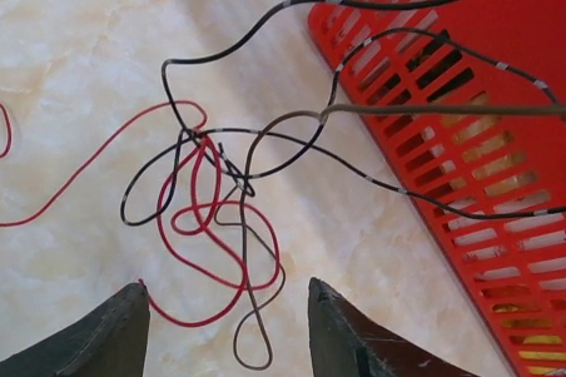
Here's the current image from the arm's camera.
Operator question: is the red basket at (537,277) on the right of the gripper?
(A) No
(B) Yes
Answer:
B
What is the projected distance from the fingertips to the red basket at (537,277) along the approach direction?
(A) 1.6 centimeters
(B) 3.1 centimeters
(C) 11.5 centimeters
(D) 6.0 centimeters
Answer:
C
